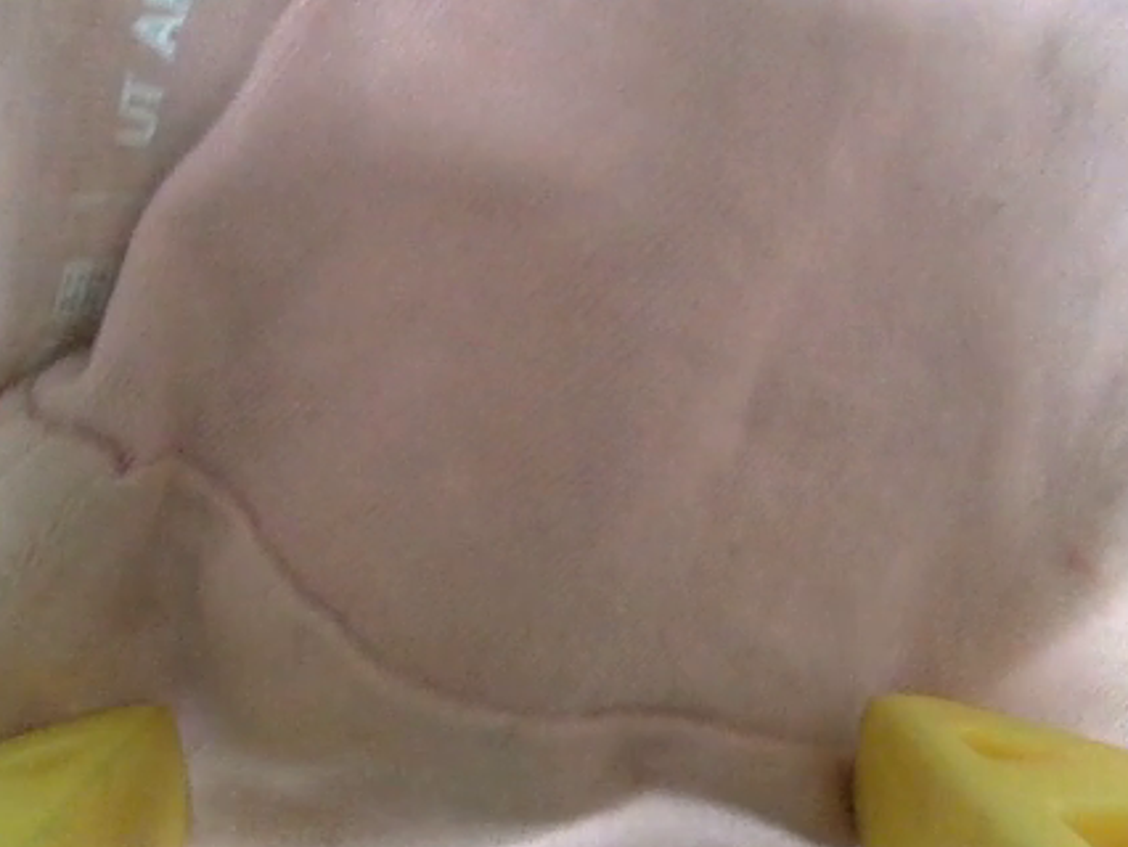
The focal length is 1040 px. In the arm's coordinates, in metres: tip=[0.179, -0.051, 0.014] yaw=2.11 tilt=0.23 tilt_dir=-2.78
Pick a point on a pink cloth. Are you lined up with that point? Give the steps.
Pink cloth: at (499, 273)
Where the gripper would land: (518, 745)
Gap right in the image ≈ 0.000 m
Gap up in the image ≈ 0.043 m
Image right, in the arm's axes = (cos(yaw), sin(yaw)) = (cos(2.11), sin(2.11)) = (-0.513, 0.858)
Image up, in the arm's axes = (-sin(yaw), cos(yaw)) = (-0.858, -0.513)
Move = gap right × image right + gap up × image up = 0.000 × (-0.513, 0.858) + 0.043 × (-0.858, -0.513) = (-0.037, -0.022) m
Target = tip + move = (0.179, -0.051) + (-0.037, -0.022) = (0.142, -0.073) m
Length of the move = √((-0.037)² + (-0.022)²) = 0.043 m
Lined up (within 0.02 m)? 0.043 ≥ 0.02, so no
